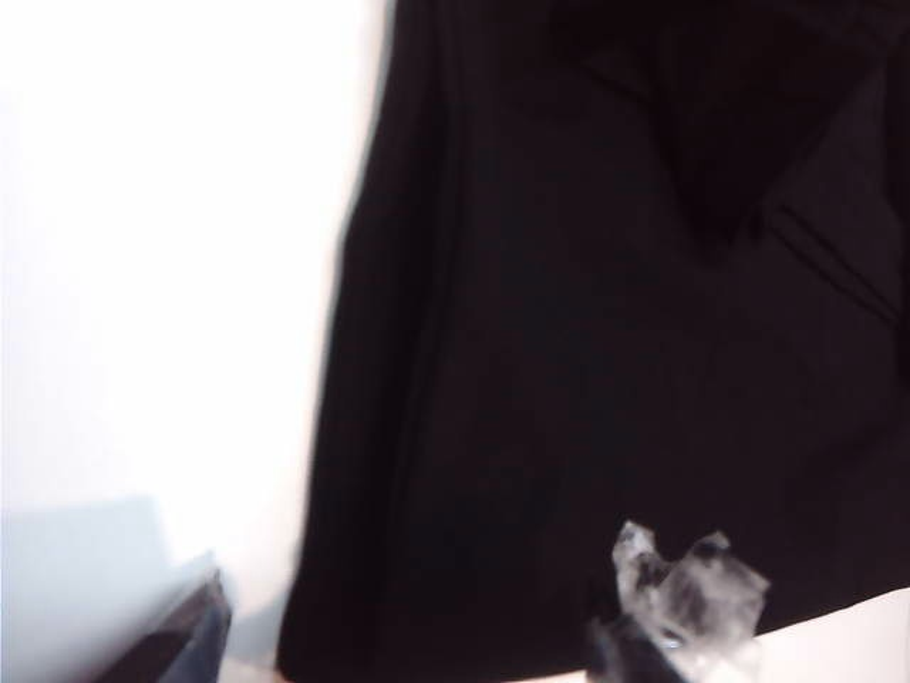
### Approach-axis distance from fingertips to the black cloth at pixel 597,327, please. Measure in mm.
86

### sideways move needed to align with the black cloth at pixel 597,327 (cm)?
4.3 right

